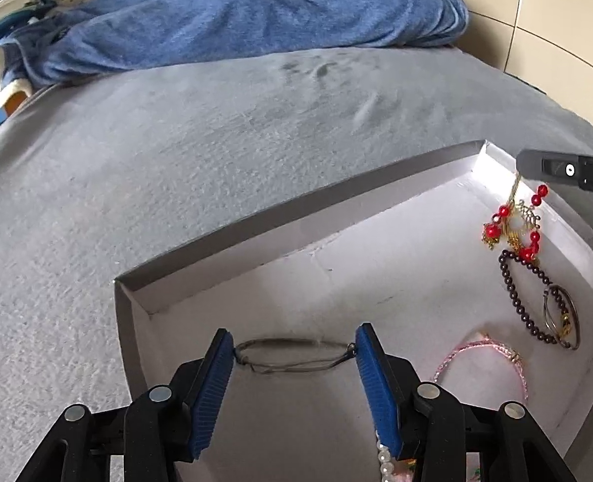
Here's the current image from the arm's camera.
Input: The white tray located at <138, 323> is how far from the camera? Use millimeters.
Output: 127 mm
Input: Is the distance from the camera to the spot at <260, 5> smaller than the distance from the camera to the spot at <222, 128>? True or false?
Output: false
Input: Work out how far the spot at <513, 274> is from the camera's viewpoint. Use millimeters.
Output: 166 mm
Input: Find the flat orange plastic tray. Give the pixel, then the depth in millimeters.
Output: This photo doesn't show any flat orange plastic tray.
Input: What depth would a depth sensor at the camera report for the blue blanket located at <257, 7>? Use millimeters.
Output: 588 mm
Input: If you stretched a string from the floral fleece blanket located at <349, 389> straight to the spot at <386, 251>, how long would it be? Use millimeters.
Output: This photo doesn't show any floral fleece blanket.
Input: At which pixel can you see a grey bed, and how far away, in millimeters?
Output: <197, 155>, 266 mm
